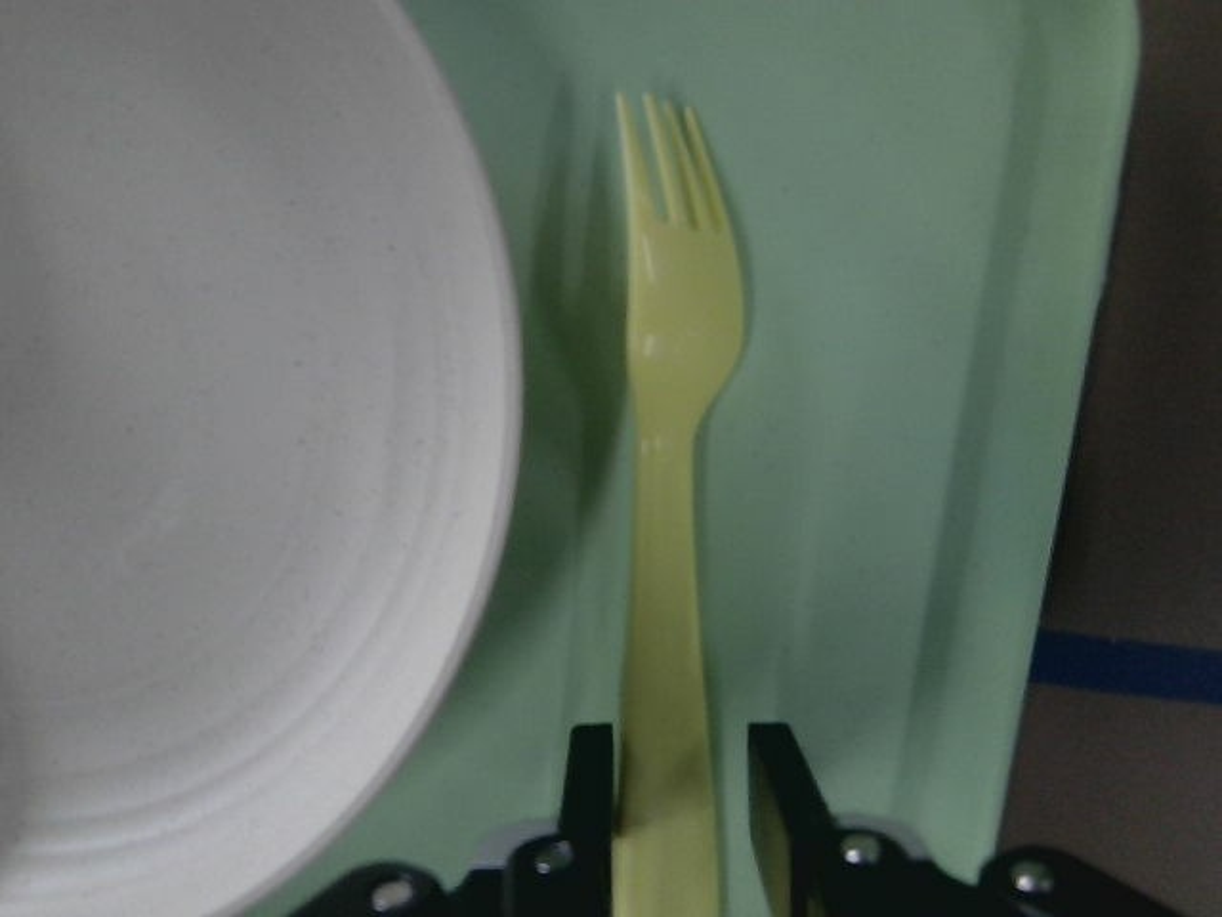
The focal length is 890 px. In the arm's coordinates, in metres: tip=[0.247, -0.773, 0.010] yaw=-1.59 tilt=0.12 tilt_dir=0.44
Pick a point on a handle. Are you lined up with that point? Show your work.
Handle: at (674, 784)
Where the gripper would land: (681, 778)
Gap right in the picture ≈ -0.001 m
Gap up in the picture ≈ -0.001 m
Picture right, in the arm's axes = (cos(yaw), sin(yaw)) = (cos(-1.59), sin(-1.59)) = (-0.019, -1.000)
Picture up, in the arm's axes = (-sin(yaw), cos(yaw)) = (1.000, -0.019)
Move = gap right × picture right + gap up × picture up = -0.001 × (-0.019, -1.000) + (-0.001) × (1.000, -0.019) = (-0.001, 0.001) m
Goal = tip + move = (0.247, -0.773) + (-0.001, 0.001) = (0.246, -0.772) m
Distance to move = √((-0.001)² + 0.001²) = 0.001 m
Lined up (within 0.02 m)? 0.001 < 0.02, so yes
